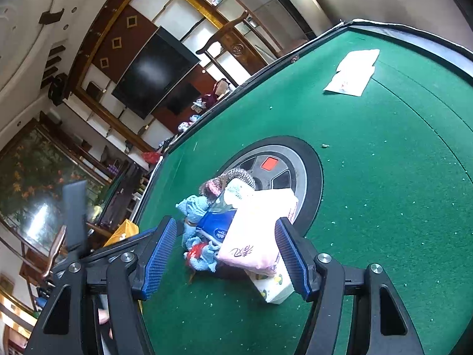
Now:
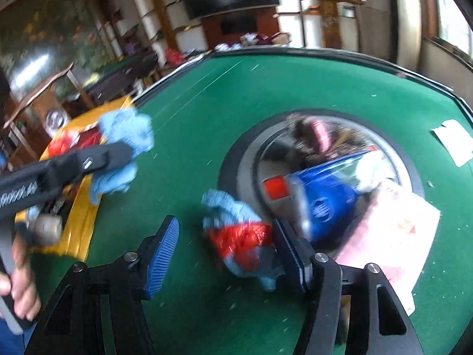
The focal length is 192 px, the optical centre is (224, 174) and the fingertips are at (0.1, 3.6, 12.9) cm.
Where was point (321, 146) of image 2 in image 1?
[216, 195]
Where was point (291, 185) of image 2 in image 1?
[198, 232]
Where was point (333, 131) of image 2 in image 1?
[219, 180]
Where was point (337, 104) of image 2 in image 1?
[245, 141]
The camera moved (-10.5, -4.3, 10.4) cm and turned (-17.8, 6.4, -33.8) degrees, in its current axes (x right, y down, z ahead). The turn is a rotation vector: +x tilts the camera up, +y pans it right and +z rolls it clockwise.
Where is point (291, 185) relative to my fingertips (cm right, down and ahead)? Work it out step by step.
In image 1: (198, 232)
Lens distortion: small
With the camera's turn undone = (198, 232) rotated by (17.8, -6.4, 33.8) degrees = (167, 145)
Disparity in x = 167 - 291 = -124 px
Pixels from centre = 167 - 224 = -57 px
Depth = (focal length * move right - pixels from centre * move ahead) / disparity = (192 * (-10.5) - (-57) * 10.4) / (-124) = (-2016 - (-592.8)) / (-124) = -1423.2 / (-124) = 11.5 cm
Right of the camera ~ 4.2 cm
Down from the camera ~ 0.7 cm
Offset = (right, down, depth) - fingertips = (4.2, 0.7, 11.5) - (0.1, 3.6, 12.9) = (4.1, -2.9, -1.4) cm
Would the fingertips close on that exact spot? no
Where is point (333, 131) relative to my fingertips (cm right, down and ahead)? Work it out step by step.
In image 1: (219, 180)
Lens distortion: too large to triangulate
Depth ~ 14.0 cm
Right of the camera ~ 9.2 cm
Down from the camera ~ -3.7 cm
Offset = (right, down, depth) - fingertips = (9.2, -3.7, 14.0) - (0.1, 3.6, 12.9) = (9.1, -7.3, 1.1) cm
Would the fingertips close on that exact spot? no
